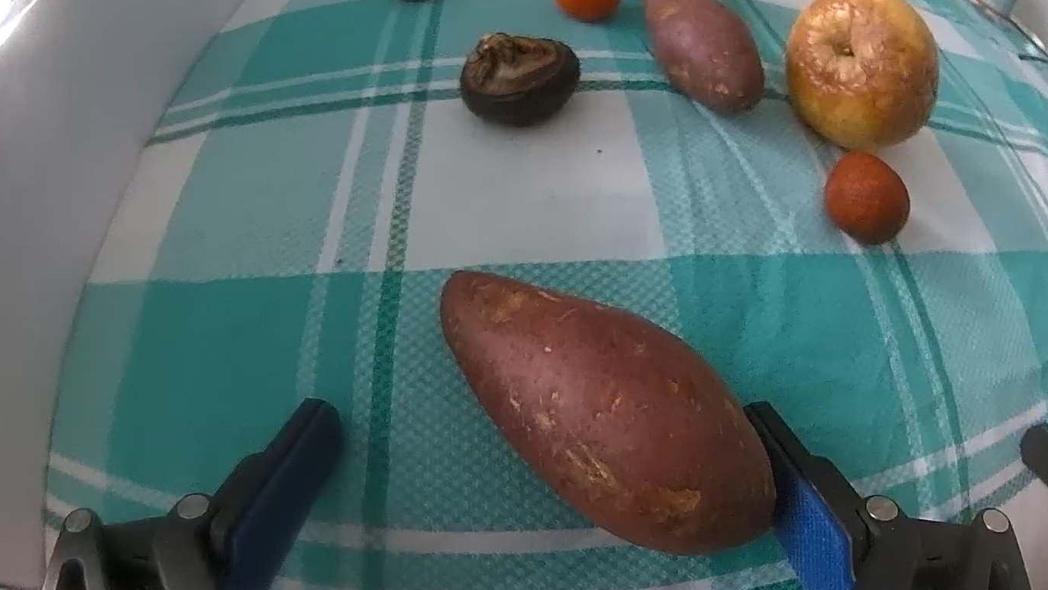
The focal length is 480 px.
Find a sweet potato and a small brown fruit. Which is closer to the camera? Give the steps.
Sweet potato: pixel (604, 402), depth ≈ 7.9 cm
Small brown fruit: pixel (864, 193), depth ≈ 11.9 cm
Comparison: 7.9 < 11.9
Answer: sweet potato
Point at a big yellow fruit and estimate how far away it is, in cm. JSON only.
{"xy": [860, 48], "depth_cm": 12.2}
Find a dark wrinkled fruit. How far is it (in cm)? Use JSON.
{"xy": [514, 80], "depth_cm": 14.7}
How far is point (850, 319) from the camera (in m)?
0.120
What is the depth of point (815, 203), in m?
0.143
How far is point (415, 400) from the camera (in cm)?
11.3
